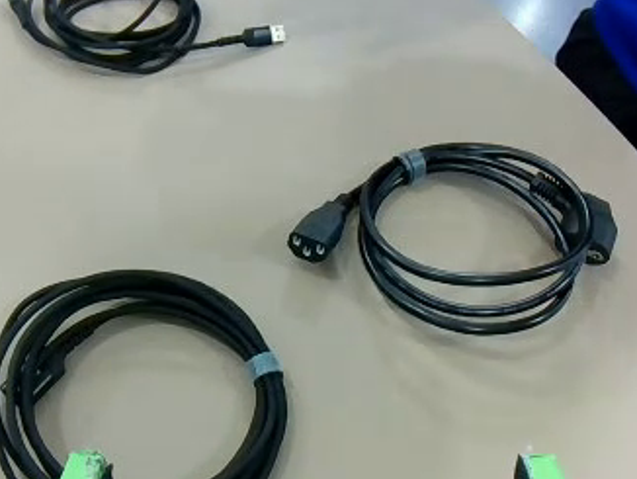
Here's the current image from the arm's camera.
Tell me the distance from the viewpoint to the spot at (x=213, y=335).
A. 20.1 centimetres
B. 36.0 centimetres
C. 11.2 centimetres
B
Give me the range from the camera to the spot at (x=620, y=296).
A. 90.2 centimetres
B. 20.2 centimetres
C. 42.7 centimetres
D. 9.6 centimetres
C
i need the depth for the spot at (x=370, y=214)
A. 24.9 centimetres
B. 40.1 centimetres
B
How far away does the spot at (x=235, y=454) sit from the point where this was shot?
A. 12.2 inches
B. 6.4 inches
A
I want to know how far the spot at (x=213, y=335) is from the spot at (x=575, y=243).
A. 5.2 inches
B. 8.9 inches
B
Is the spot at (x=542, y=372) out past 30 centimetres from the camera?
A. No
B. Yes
B
